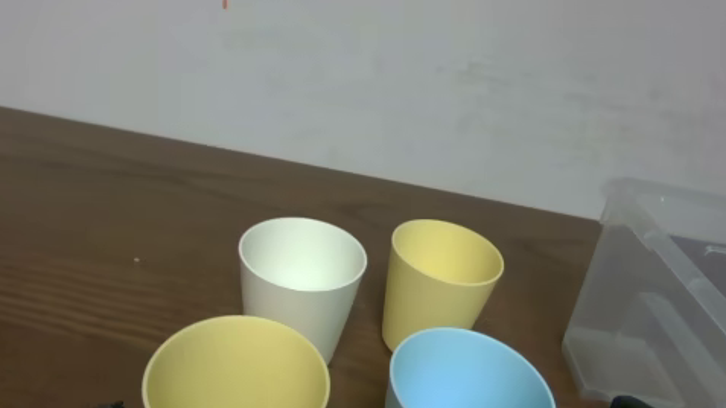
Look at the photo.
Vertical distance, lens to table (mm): 247
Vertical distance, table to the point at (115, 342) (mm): 0
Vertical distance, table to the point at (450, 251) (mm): 68
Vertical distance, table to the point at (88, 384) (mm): 0
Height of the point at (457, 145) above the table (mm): 64
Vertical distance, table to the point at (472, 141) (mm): 72
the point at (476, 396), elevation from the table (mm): 50
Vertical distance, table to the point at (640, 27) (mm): 218
